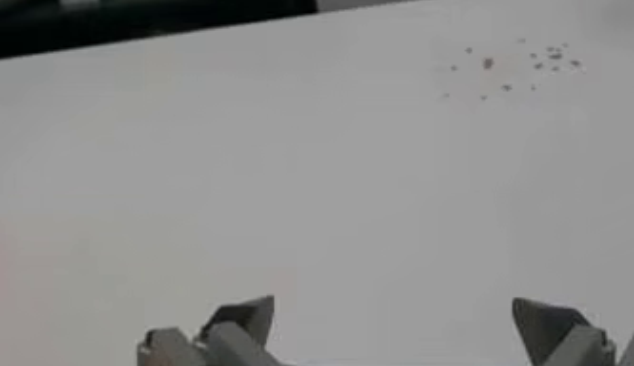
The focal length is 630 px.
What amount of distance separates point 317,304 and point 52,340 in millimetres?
161

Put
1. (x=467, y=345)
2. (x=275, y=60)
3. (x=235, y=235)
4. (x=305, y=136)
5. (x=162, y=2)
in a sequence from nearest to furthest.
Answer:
(x=467, y=345) < (x=235, y=235) < (x=305, y=136) < (x=275, y=60) < (x=162, y=2)

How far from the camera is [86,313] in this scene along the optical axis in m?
0.397

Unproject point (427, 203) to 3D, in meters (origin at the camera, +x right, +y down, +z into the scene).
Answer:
(0.073, 0.013, 0.409)

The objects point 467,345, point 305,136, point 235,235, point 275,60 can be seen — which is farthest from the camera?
point 275,60

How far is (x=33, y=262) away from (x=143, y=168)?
4.23 inches

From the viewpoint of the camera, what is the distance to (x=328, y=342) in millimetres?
340

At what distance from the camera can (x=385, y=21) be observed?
0.626 meters

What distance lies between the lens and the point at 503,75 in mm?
506

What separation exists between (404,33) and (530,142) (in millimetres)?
212

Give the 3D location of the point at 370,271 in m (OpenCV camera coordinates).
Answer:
(0.032, 0.053, 0.373)

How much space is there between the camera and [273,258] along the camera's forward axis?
1.312 feet

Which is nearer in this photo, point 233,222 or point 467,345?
point 467,345

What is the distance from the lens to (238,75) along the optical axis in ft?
1.970

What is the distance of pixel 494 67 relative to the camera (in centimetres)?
52.0

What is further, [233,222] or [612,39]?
[612,39]

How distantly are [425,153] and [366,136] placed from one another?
54 millimetres

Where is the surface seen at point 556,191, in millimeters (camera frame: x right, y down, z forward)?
(154, 5, 391)

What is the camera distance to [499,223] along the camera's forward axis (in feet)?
1.245

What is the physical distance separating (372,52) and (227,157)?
18.1cm

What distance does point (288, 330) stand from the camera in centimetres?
35.2

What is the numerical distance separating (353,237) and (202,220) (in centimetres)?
11.2
